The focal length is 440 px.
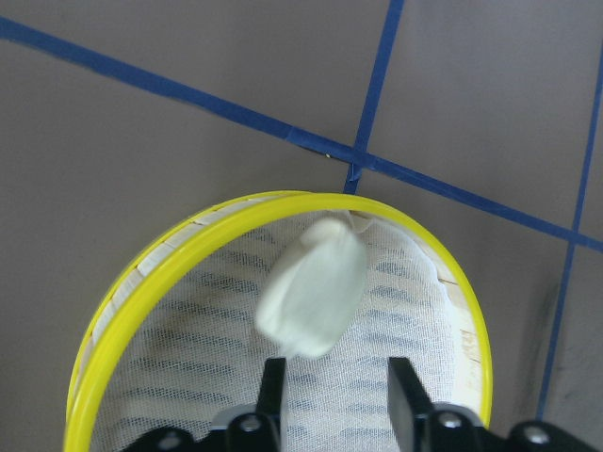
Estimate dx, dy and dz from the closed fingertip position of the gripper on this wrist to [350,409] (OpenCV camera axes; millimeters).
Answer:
(15, 51, 98)

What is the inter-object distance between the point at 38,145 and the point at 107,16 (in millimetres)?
70

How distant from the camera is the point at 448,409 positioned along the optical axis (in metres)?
0.118

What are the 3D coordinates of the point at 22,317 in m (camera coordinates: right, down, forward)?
(-0.129, 0.042, 0.198)

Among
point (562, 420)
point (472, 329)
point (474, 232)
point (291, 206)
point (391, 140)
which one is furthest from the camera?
point (562, 420)

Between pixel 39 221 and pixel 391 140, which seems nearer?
pixel 39 221

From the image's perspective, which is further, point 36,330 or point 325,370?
point 325,370

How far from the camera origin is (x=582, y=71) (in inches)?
15.16

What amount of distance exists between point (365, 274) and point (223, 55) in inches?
5.61

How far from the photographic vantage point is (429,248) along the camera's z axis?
0.242 metres

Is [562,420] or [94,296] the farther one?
[562,420]

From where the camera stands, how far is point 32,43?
0.640ft

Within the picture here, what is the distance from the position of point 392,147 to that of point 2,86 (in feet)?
0.709

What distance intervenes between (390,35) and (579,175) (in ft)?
0.757

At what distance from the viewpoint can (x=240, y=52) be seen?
240 mm

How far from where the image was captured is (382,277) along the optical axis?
256 mm

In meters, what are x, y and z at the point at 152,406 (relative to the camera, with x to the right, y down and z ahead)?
(-0.073, 0.086, 0.207)

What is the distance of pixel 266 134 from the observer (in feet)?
0.816

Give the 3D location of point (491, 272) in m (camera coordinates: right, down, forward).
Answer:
(0.145, 0.037, 0.340)

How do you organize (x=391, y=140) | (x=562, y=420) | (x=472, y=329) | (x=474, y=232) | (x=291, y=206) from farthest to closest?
(x=562, y=420), (x=474, y=232), (x=391, y=140), (x=472, y=329), (x=291, y=206)

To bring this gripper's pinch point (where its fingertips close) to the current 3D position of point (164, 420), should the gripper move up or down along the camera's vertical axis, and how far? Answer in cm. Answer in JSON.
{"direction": "down", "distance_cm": 3.6}

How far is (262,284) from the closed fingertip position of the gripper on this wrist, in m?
0.083

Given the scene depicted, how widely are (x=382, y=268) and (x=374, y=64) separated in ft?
0.433

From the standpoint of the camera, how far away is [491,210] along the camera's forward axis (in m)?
0.337

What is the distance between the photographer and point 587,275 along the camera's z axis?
0.401 metres

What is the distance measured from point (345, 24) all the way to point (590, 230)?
0.300 m

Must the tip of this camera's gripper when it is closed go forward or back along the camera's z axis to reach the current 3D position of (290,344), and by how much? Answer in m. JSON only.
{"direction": "forward", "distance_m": 0.070}
